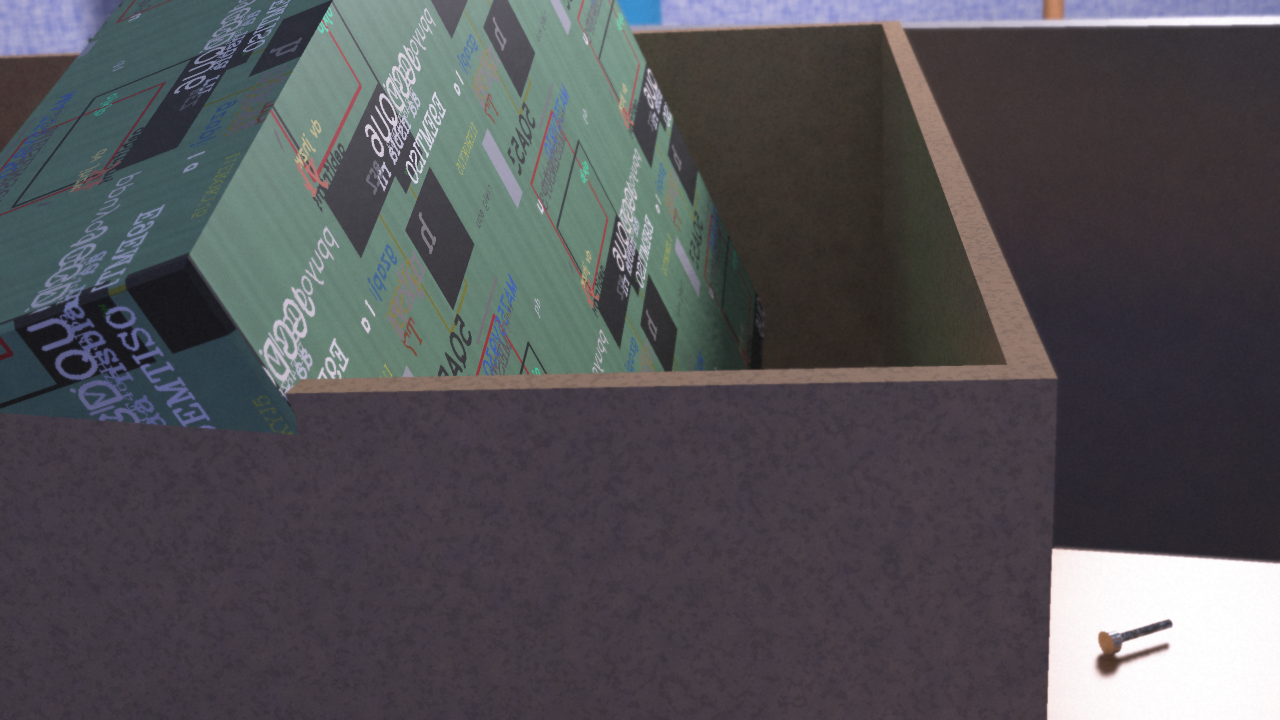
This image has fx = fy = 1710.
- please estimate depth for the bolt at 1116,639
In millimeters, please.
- About 475 millimetres
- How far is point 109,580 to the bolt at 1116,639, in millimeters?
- About 329 millimetres
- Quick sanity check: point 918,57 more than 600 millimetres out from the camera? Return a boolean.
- True
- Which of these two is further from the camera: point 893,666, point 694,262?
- Point 694,262
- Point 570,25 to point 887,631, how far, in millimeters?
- About 186 millimetres
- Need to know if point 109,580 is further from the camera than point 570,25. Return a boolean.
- False
